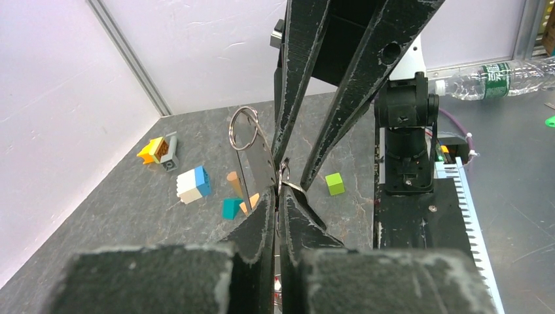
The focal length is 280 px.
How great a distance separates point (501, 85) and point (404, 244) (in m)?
0.364

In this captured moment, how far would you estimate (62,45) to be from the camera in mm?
708

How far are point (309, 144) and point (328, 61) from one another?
1.466 feet

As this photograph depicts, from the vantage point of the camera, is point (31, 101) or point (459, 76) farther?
point (31, 101)

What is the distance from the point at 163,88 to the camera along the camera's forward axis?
0.939 meters

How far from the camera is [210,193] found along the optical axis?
0.583 meters

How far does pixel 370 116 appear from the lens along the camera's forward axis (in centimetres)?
62.6

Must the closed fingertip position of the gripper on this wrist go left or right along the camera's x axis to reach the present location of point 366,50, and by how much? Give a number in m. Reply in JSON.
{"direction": "right", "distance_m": 0.039}

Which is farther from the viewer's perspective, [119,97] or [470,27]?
[119,97]

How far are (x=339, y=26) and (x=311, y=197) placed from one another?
1.233 ft

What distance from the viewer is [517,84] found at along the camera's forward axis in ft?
1.666

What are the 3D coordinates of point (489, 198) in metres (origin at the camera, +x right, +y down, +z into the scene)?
(0.294, 0.057, 0.396)

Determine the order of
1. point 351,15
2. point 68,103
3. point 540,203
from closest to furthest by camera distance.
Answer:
point 351,15 → point 540,203 → point 68,103

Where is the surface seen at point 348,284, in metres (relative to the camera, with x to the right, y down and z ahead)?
(0.007, 0.014, 0.031)

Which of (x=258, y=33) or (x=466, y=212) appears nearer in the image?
(x=466, y=212)

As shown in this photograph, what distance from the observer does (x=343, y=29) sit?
14.9 cm

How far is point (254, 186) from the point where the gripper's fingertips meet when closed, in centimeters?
41.8

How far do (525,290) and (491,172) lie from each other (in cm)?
18.0

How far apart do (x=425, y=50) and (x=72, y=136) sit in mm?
905

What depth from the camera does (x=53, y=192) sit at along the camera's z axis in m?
0.674

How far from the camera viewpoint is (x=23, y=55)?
633mm

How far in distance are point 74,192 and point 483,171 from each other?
2.915 feet

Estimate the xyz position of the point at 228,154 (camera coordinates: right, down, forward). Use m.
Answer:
(-0.126, -0.008, 0.673)

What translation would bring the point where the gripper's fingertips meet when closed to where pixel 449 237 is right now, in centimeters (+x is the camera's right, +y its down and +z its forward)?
(22.3, 8.7, 22.1)

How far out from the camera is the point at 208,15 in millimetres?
739

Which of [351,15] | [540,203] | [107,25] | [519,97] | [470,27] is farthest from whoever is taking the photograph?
[107,25]

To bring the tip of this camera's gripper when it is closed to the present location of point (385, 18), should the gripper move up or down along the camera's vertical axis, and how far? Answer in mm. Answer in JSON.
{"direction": "up", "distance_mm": 76}
